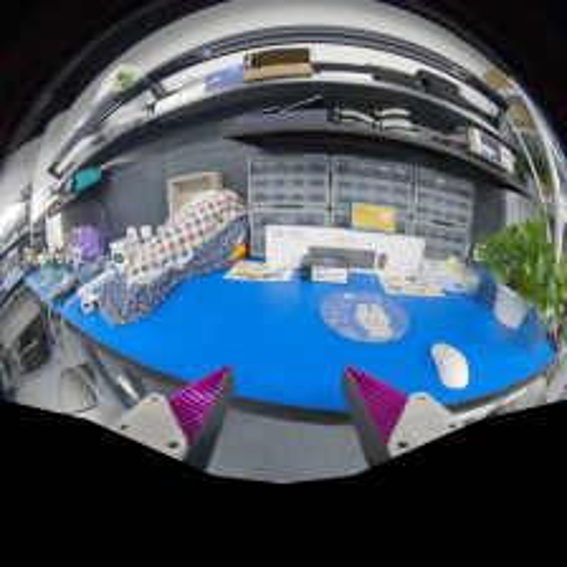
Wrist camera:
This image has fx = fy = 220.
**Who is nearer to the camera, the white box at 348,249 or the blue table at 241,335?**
The blue table.

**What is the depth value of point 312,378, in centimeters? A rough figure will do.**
Around 32 cm.

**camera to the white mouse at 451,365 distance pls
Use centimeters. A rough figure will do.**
Around 27 cm.

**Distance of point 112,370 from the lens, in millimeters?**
Around 1108 mm.

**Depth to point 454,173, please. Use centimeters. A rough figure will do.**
Around 64 cm.

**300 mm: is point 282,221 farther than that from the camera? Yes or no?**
Yes.

